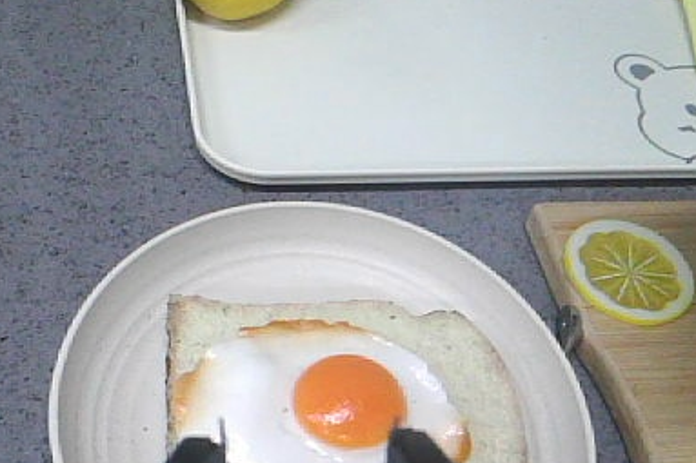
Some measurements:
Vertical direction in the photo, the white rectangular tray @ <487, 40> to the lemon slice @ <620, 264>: down.
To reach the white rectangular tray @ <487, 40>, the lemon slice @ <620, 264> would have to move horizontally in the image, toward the left.
